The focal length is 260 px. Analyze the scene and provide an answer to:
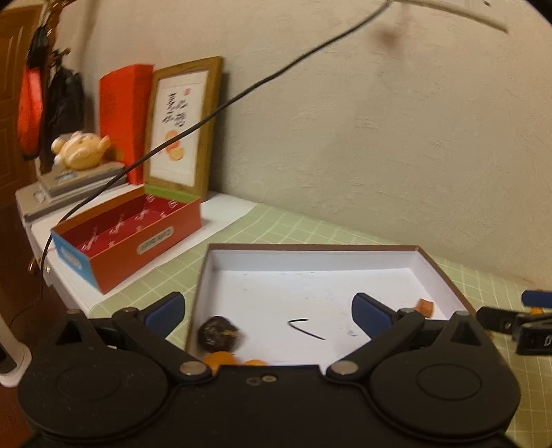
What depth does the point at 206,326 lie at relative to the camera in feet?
0.801

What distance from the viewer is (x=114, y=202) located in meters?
0.454

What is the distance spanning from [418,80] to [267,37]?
328mm

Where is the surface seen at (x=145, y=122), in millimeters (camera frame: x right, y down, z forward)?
(-367, -329, 638)

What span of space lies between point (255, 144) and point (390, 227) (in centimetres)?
34.8

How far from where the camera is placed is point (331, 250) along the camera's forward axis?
0.363 metres

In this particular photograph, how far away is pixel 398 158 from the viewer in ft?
1.405

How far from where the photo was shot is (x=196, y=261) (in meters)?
0.384

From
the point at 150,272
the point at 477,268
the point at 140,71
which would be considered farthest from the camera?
the point at 140,71

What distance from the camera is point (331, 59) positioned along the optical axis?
1.339ft

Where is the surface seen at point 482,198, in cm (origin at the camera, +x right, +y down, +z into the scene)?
(40.3, -6.8, 36.4)

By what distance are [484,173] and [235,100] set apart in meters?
0.455

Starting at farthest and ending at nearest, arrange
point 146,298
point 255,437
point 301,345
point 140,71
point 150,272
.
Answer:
point 140,71 > point 150,272 > point 146,298 > point 301,345 > point 255,437

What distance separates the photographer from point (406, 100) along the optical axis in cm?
37.6

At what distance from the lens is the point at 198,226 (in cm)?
47.4

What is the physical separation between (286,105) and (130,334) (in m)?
0.527

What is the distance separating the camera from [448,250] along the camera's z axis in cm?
43.6

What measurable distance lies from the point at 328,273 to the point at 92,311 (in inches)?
13.34

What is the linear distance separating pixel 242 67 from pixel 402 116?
1.208 feet

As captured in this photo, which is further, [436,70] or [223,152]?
[223,152]

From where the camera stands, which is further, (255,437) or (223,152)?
(223,152)

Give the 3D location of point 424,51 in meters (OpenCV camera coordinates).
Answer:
(0.279, -0.331, 0.313)

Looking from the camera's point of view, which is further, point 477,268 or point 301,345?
point 477,268
